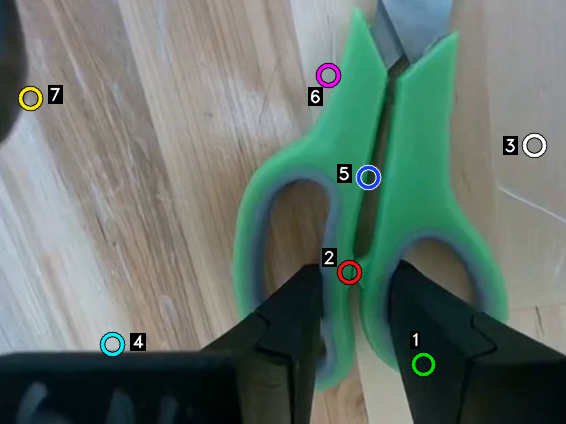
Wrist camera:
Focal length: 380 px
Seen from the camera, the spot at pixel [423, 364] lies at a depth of 2.9 inches.
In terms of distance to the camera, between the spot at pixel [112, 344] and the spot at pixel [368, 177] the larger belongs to the spot at pixel [112, 344].
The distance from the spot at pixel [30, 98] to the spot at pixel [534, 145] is 5.3 inches.
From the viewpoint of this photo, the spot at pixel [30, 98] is 4.4 inches away.
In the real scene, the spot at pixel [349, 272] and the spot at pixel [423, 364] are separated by 1.3 inches, point to point.
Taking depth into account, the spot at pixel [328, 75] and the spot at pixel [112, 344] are 4.4 inches apart.
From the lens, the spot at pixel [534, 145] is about 3.4 inches away.
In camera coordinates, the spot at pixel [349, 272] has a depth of 4.0 inches.
